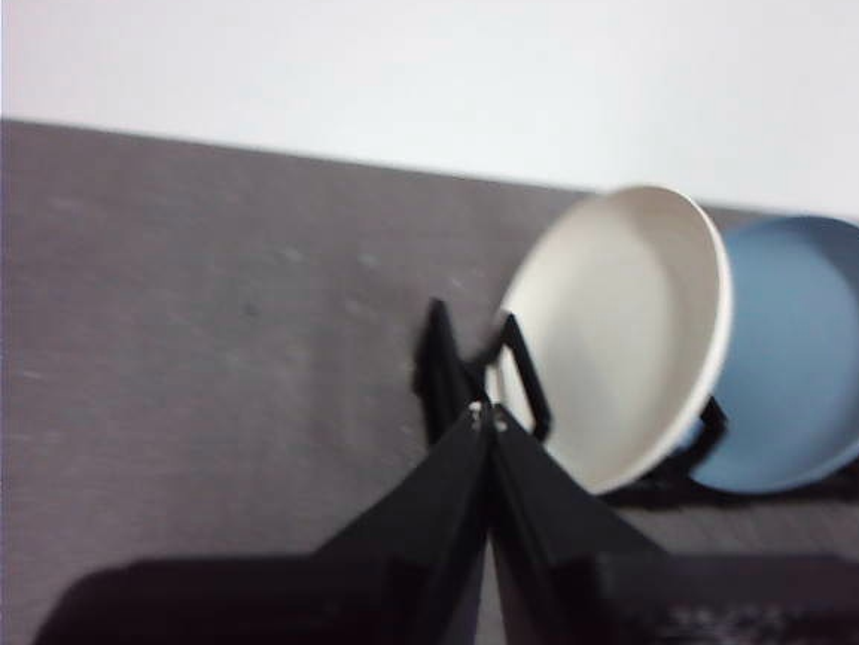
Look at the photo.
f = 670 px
Q: Please estimate the fingertips' distance from the light blue plate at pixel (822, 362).
A: 38.3 centimeters
